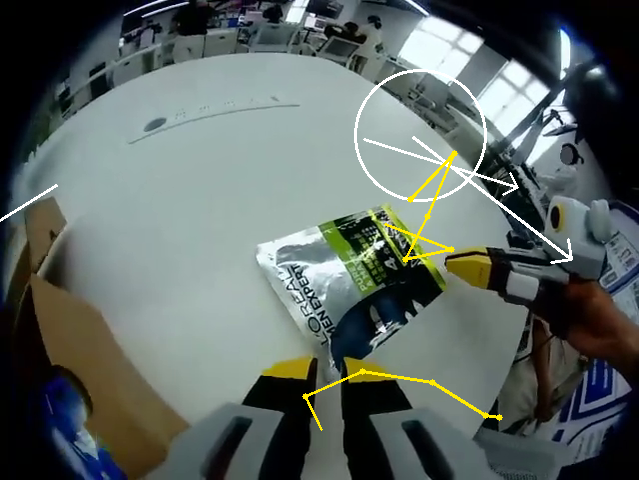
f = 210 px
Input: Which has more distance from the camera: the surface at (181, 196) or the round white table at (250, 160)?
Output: the round white table at (250, 160)
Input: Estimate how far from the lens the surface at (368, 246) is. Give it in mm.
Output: about 203 millimeters
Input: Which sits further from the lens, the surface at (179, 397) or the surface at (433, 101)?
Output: the surface at (433, 101)
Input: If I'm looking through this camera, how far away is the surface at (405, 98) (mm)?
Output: about 2742 millimeters
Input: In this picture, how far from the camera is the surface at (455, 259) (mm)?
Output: about 174 millimeters
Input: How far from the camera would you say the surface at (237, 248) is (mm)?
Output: about 160 millimeters
